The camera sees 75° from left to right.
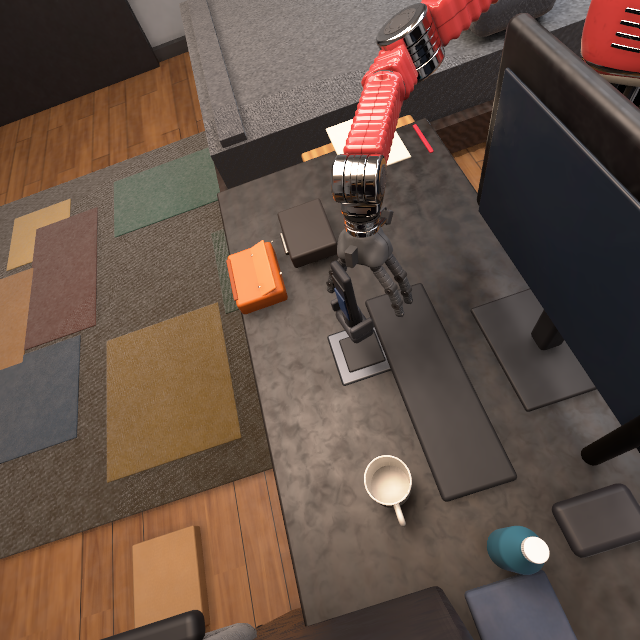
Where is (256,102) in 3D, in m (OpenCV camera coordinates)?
(-0.310, -1.063, 2.025)

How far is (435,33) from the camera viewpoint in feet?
2.36

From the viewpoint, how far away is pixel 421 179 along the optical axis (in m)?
1.20

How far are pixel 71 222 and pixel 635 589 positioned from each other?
299.3 cm

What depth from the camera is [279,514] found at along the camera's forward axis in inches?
61.21

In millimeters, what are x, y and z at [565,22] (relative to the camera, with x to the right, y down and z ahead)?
(1093, -1325, 1845)

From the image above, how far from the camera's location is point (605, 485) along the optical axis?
29.93 inches

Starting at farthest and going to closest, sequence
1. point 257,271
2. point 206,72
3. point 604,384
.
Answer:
point 206,72 → point 257,271 → point 604,384

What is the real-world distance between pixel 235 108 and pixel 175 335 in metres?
1.12

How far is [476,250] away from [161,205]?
203.1 centimetres

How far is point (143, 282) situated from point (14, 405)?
0.84 meters

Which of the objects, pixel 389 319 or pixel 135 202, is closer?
pixel 389 319

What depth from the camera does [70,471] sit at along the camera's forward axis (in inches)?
70.45

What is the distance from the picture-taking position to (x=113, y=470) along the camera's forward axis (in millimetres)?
1744

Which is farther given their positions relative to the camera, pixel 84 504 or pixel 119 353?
pixel 119 353

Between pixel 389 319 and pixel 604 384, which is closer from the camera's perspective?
pixel 604 384

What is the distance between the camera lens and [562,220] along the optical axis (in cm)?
63.0

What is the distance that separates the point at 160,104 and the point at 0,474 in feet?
8.51

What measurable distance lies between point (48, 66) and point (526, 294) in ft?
12.49

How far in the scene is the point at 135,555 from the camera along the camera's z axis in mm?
1530

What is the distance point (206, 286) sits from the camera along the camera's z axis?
212.7cm

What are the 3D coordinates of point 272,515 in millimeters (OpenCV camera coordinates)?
(-179, 735, 1558)

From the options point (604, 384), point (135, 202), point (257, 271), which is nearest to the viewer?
point (604, 384)
